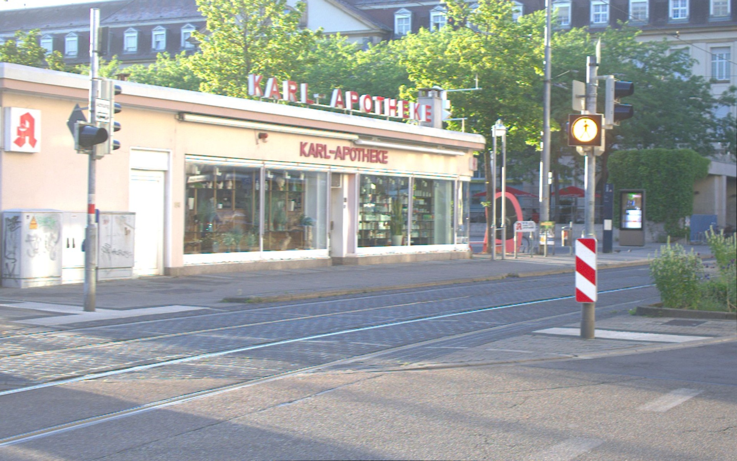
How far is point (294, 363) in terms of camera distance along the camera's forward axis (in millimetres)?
12388

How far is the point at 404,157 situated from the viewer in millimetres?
37932

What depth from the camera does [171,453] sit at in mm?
7604

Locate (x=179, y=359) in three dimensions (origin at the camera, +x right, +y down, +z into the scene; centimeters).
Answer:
(-178, 126, 1252)

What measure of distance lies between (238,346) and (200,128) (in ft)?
51.8

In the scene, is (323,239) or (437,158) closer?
(323,239)

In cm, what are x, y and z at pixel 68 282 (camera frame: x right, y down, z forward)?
(-535, 102, 2368)

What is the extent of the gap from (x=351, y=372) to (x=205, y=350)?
265 cm

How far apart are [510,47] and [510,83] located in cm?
204

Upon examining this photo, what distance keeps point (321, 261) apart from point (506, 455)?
25.9 metres

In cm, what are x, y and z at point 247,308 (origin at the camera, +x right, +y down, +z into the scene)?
(-172, 119, 1912)

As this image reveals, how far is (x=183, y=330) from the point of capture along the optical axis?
15.5 meters

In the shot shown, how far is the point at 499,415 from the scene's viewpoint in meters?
9.40

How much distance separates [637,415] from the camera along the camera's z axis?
9.54 meters

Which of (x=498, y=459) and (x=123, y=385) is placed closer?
(x=498, y=459)

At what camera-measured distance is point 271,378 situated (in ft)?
36.1

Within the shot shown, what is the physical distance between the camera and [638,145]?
7779 cm

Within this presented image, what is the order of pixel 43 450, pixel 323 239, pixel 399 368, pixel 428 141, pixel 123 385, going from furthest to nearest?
pixel 428 141 > pixel 323 239 > pixel 399 368 > pixel 123 385 > pixel 43 450

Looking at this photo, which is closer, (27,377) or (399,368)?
(27,377)

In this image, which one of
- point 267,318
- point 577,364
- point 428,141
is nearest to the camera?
point 577,364

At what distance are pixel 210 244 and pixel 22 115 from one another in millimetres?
7774

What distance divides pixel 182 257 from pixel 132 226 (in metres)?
2.44

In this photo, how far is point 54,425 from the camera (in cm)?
881
